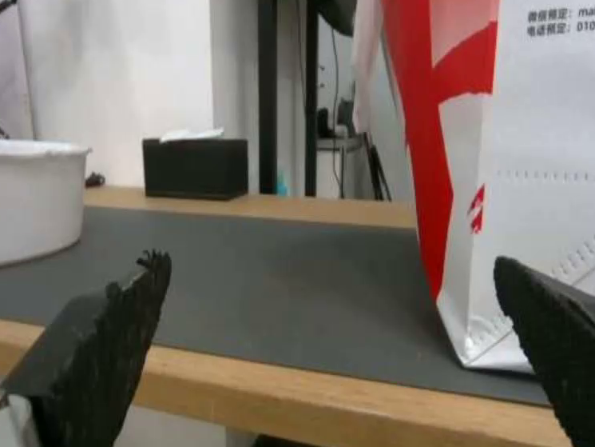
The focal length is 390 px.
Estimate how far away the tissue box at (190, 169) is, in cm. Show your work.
Physical size ≈ 22.5 cm
Opposite edges: (144, 169), (247, 169)
Apparent size = 247 - 144 = 103 px
Depth = focal length × physical size / apparent size = 390 × 22.5 / 103 = 85.2 cm
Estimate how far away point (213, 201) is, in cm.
83.8
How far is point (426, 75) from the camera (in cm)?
27.5
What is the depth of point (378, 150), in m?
3.022
